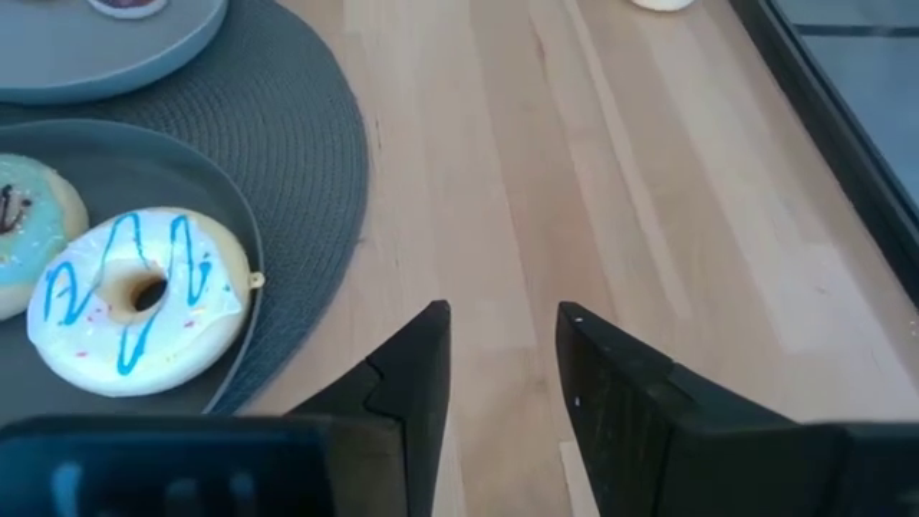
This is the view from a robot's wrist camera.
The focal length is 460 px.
fingertips to the grey plate at [129, 167], full move in tool frame pls
[A] 7.4 inches right, 0.6 inches up, 5.9 inches forward
[B] 7.4 inches left, 0.6 inches up, 5.9 inches forward
B
Could you estimate how far the white-iced donut at [122, 349] is from the fingertips of the gripper?
[A] 12.3 inches
[B] 6.1 inches
[C] 25.0 inches
[D] 50.7 inches
B
